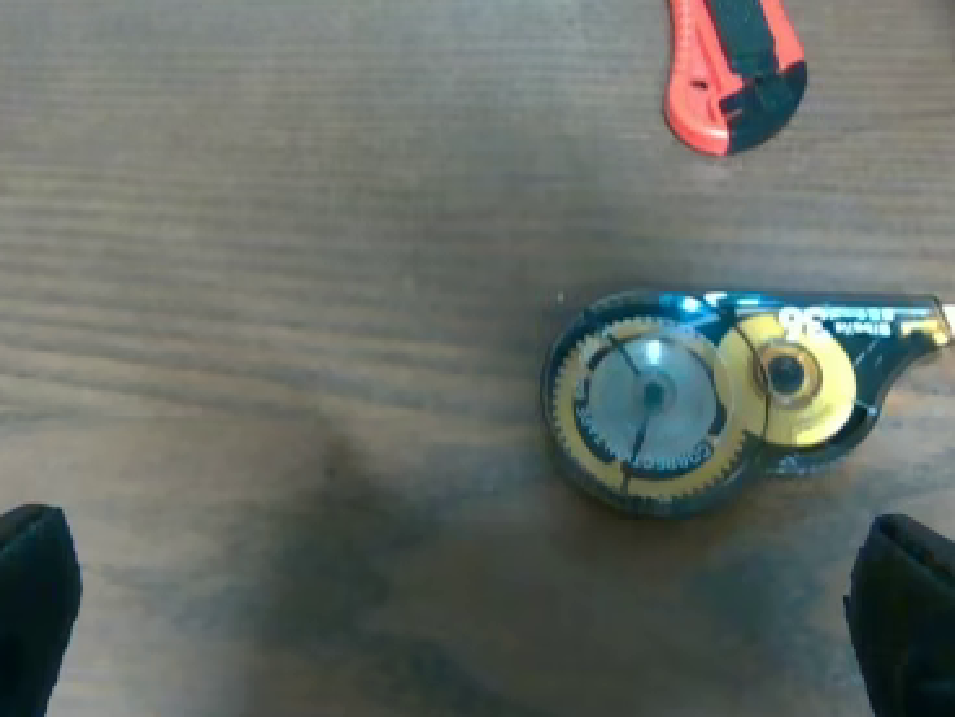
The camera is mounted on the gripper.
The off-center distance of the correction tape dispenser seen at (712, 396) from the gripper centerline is 5.4 centimeters to the right.
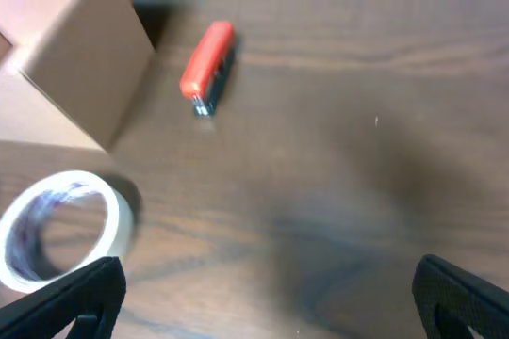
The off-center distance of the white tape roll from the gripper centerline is 17.4 centimeters to the left.
